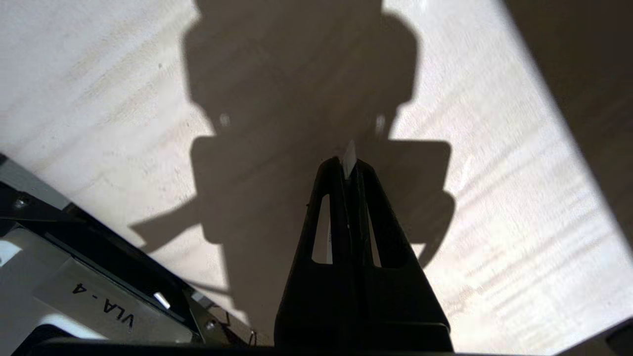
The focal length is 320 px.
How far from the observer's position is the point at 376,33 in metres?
0.12

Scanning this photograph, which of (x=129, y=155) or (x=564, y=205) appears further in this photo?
(x=564, y=205)

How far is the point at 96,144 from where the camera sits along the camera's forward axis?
0.445 ft

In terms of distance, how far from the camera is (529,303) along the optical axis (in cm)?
19.0

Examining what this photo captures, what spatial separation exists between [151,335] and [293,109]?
0.29m

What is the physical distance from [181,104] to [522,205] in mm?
167

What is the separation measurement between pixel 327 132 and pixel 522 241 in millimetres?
122

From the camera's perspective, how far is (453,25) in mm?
123

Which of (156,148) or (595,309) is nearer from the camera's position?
(156,148)

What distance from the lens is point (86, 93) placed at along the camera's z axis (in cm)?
12.7

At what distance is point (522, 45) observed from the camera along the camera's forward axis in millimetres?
127

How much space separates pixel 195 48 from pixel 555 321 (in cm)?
25.2

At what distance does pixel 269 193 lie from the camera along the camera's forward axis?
5.91 inches

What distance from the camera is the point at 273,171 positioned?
145 mm

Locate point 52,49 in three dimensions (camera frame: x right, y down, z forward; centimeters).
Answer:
(-10.0, -4.8, 11.9)

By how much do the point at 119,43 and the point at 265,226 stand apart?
0.319ft

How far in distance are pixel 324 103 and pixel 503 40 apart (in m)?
0.07

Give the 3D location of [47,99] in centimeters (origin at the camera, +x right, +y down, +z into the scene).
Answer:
(-10.9, -3.1, 12.7)

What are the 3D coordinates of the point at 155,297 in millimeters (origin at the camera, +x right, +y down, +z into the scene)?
(-172, 127, 334)

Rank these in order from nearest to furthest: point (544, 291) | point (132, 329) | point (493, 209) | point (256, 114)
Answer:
point (256, 114) < point (493, 209) < point (544, 291) < point (132, 329)

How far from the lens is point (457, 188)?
0.506 ft

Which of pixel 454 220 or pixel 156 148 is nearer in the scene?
pixel 156 148

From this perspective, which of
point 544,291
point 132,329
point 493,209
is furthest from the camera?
point 132,329
